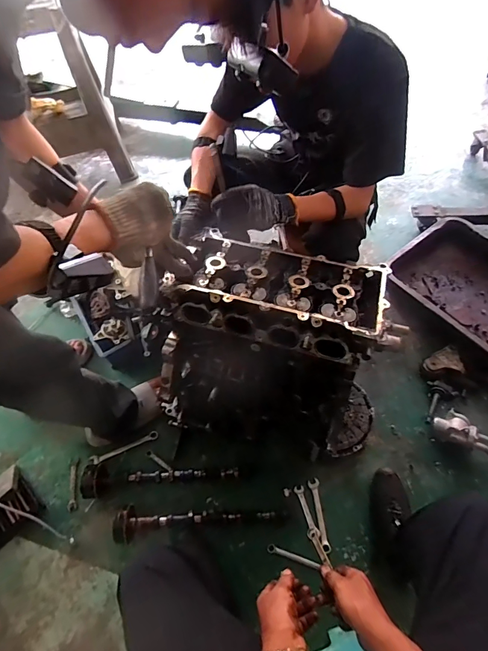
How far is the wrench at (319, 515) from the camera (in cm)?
98.5
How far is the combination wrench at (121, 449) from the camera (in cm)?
112.2
